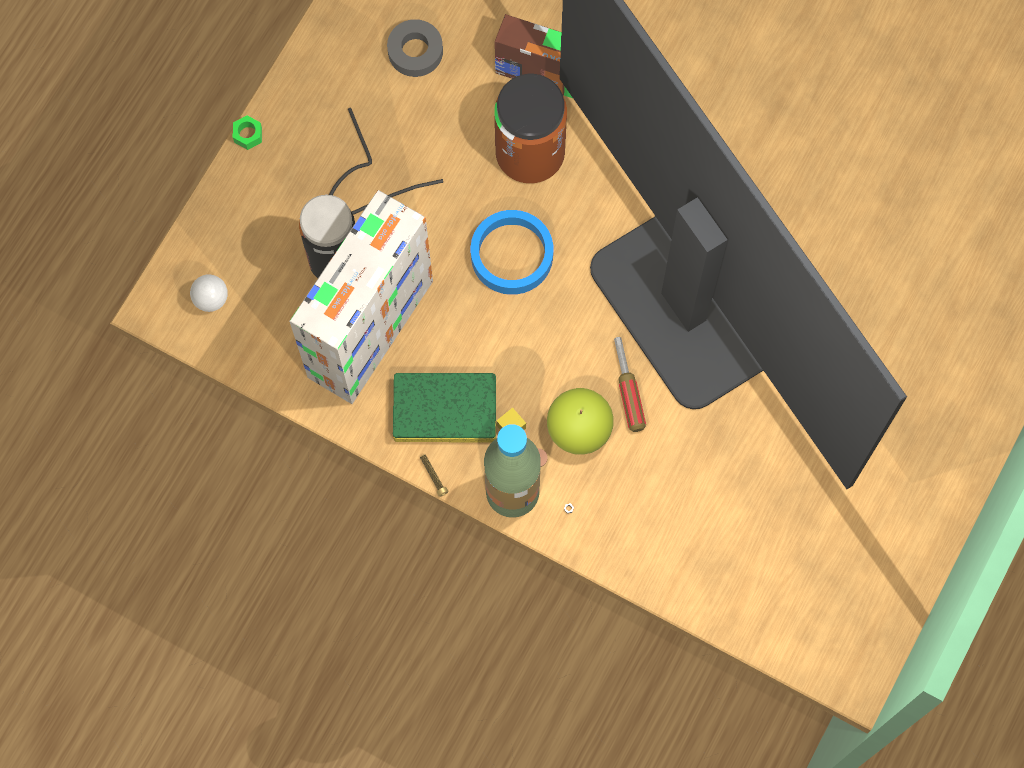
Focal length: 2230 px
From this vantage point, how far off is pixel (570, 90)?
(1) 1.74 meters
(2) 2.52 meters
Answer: (2)
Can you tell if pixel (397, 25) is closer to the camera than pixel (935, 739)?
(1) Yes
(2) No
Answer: (1)
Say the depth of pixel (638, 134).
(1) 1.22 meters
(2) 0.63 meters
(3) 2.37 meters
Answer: (3)
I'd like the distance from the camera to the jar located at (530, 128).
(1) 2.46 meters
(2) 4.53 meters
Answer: (1)
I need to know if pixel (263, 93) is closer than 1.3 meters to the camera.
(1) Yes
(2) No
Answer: (2)
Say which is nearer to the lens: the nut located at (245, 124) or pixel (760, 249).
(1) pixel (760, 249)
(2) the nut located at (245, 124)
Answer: (1)
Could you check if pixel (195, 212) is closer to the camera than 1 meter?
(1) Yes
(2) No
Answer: (2)
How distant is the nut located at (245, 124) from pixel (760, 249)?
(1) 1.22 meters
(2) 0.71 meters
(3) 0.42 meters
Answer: (2)
